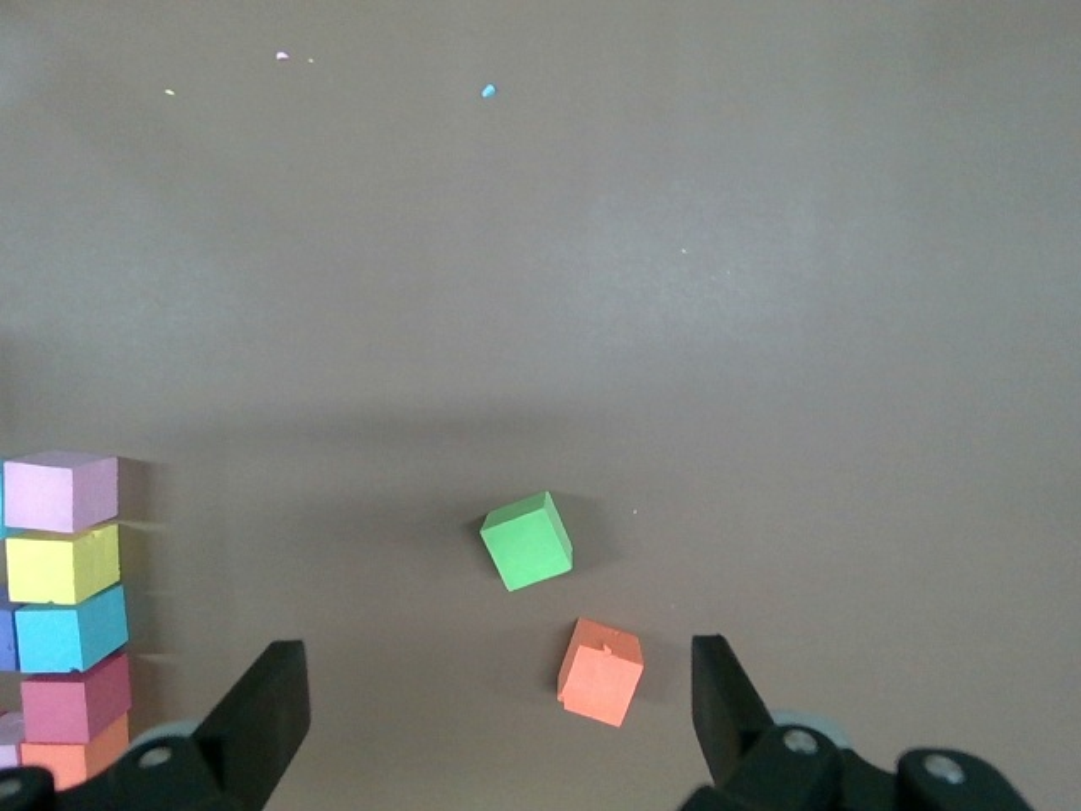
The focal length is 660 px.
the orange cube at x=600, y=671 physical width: 7 cm
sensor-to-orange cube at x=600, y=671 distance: 57 cm
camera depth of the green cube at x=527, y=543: 56 cm
